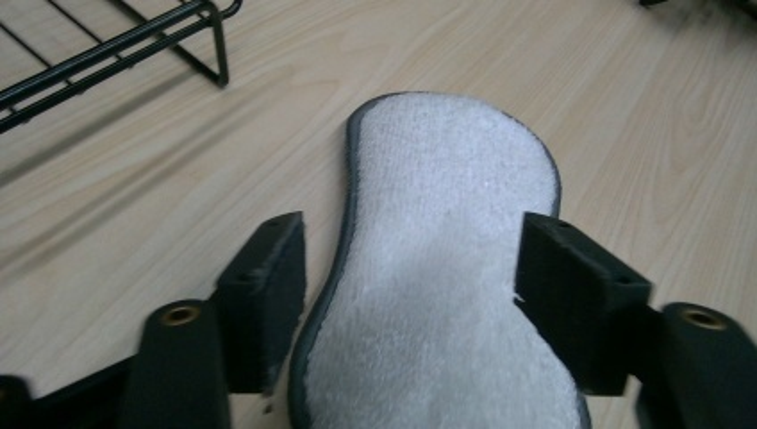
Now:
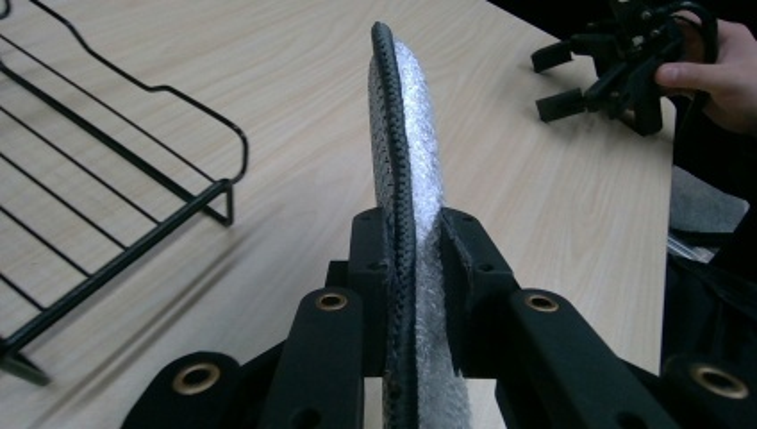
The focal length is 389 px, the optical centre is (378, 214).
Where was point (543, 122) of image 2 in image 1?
[643, 6]
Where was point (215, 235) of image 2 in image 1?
[205, 96]
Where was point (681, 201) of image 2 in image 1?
out of view
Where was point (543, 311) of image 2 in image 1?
on the gripper
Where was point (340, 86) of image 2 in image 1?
out of view
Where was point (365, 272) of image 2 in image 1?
on the gripper
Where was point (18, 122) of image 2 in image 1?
out of view
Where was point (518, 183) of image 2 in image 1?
[604, 76]
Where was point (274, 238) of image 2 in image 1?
[280, 107]
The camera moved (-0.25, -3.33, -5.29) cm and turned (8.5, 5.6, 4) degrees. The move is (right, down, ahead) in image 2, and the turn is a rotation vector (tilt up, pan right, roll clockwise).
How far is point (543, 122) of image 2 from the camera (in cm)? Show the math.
In image 1: (643, 6)
Lens distortion: small
Without the rotation = (643, 6) rotated by (-8.5, -5.6, -4) degrees = (565, 70)
Shift in y = 70 - 122 = -52 px
Pixels from centre = 70 - 214 = -144 px
Depth = (focal length * move down - pixels from centre * move ahead) / shift = (389 * (-3.33) - (-144) * (-5.29)) / (-52) = (-1295.37 - 761.76) / (-52) = -2057.13 / (-52) = 39.6 cm
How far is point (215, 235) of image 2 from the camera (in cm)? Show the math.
In image 1: (205, 96)
Lens distortion: small
Without the rotation = (205, 96) rotated by (-8.5, -5.6, -4) degrees = (158, 166)
Shift in y = 166 - 235 = -69 px
Pixels from centre = 166 - 214 = -48 px
Depth = (focal length * move down - pixels from centre * move ahead) / shift = (389 * (-3.33) - (-48) * (-5.29)) / (-69) = (-1295.37 - 253.92) / (-69) = -1549.29 / (-69) = 22.5 cm
